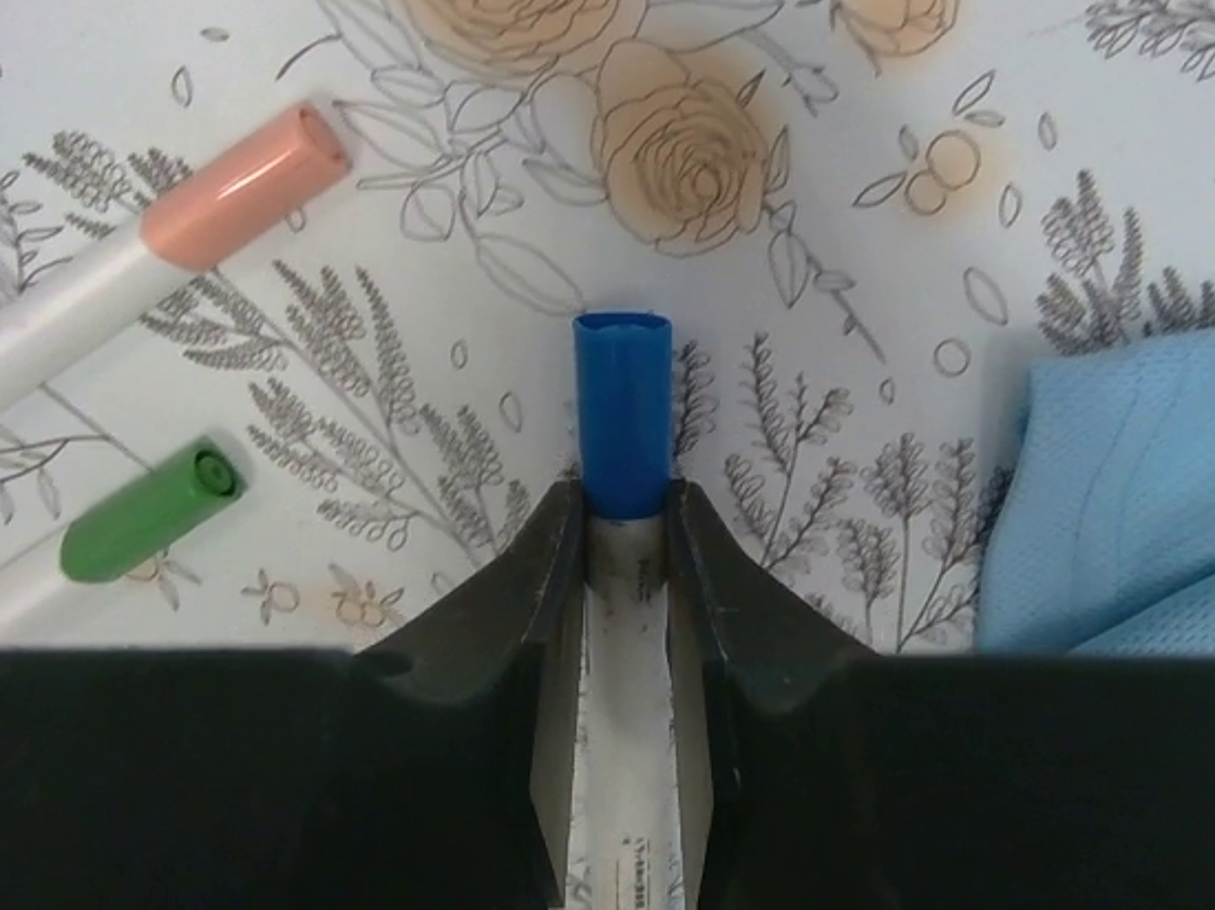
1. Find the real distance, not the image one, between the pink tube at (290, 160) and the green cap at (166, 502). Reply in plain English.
About 0.063 m, straight-line.
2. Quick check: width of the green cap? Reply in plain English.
Roughly 0.012 m.
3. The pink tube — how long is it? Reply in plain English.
Best guess, 0.032 m.
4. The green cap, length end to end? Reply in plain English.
Looks like 0.033 m.
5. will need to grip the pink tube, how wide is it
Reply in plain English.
Around 0.012 m across.
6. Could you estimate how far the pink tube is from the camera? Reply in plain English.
The camera is 0.128 m from the pink tube.
